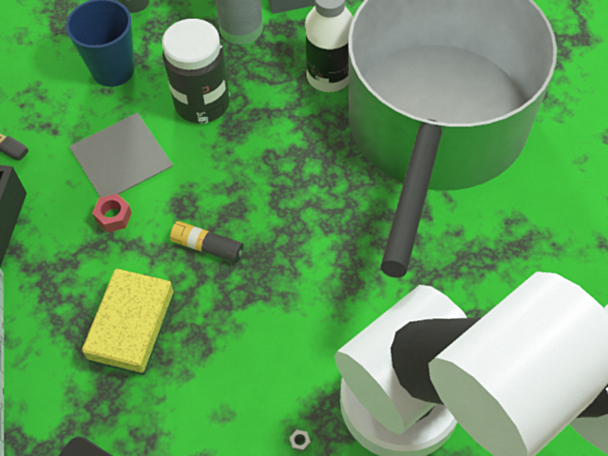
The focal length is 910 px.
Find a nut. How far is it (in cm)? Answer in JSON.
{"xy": [295, 436], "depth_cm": 79.7}
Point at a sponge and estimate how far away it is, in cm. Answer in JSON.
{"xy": [128, 322], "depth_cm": 83.1}
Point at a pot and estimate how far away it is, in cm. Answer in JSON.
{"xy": [446, 85], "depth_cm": 99.0}
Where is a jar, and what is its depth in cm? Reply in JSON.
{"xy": [196, 70], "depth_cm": 89.8}
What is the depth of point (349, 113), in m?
0.959
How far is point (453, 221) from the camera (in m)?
0.909
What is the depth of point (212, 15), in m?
1.051
